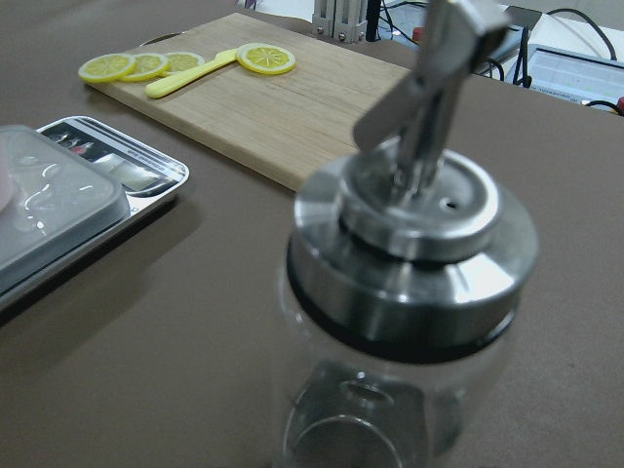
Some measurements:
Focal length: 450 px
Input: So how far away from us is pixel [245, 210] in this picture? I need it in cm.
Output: 34.1cm
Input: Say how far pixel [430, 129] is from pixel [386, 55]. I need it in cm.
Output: 51.9cm
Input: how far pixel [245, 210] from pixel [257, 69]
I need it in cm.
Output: 19.7cm
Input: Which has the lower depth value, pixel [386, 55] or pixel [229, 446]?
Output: pixel [229, 446]
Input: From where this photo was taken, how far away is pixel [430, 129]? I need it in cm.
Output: 8.2cm
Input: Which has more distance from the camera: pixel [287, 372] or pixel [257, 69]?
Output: pixel [257, 69]
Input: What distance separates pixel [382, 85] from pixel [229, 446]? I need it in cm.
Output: 37.5cm
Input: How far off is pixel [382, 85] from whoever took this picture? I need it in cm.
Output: 46.7cm
